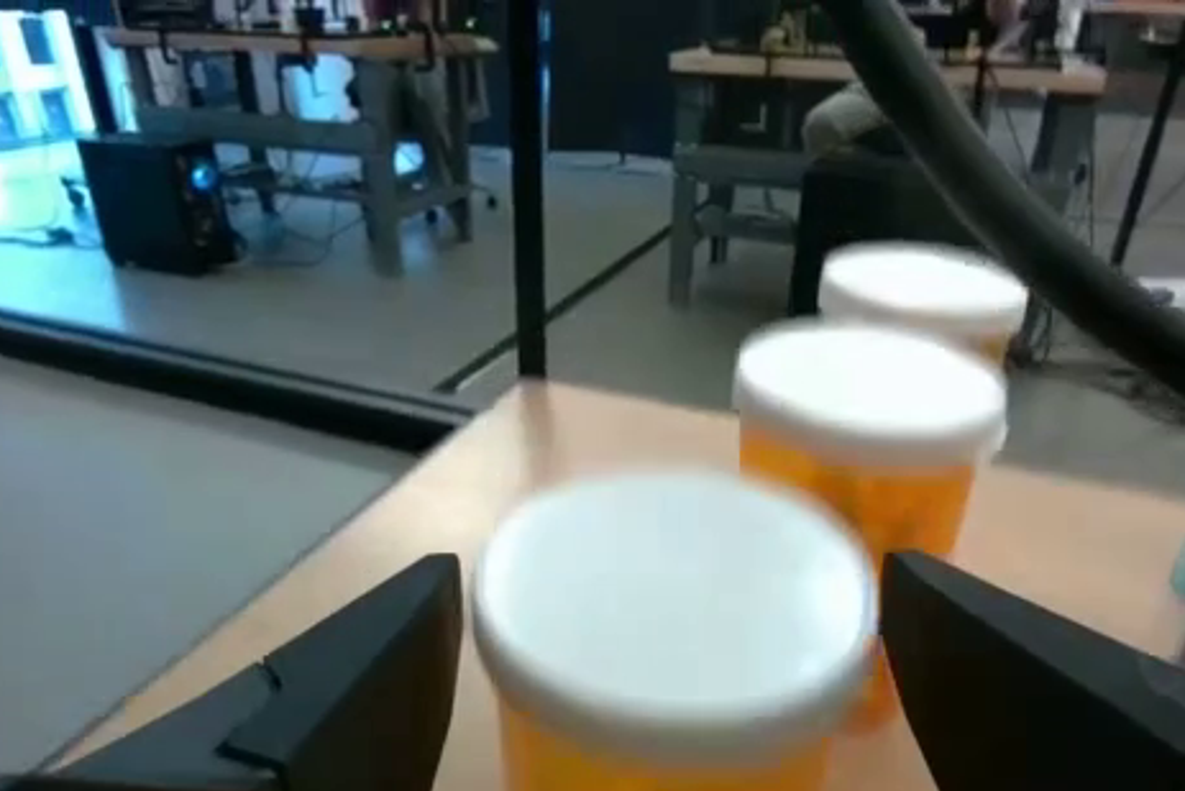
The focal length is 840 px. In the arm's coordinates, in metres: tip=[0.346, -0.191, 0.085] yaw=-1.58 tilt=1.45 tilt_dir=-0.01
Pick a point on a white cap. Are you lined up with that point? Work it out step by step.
White cap: pixel (676, 610)
Where the gripper would land if lowered vertically: (688, 598)
Offset right in the image ≈ -0.003 m
Offset up in the image ≈ -0.017 m
Image right, in the arm's axes = (cos(yaw), sin(yaw)) = (cos(-1.58), sin(-1.58)) = (-0.009, -1.000)
Image up, in the arm's axes = (-sin(yaw), cos(yaw)) = (1.000, -0.009)
Move = offset right × image right + offset up × image up = -0.003 × (-0.009, -1.000) + (-0.017) × (1.000, -0.009) = (-0.017, 0.003) m
Target = tip + move = (0.346, -0.191) + (-0.017, 0.003) = (0.329, -0.188) m
Distance to move = √((-0.017)² + 0.003²) = 0.017 m
Lined up (within 0.02 m)? 0.017 < 0.02, so yes
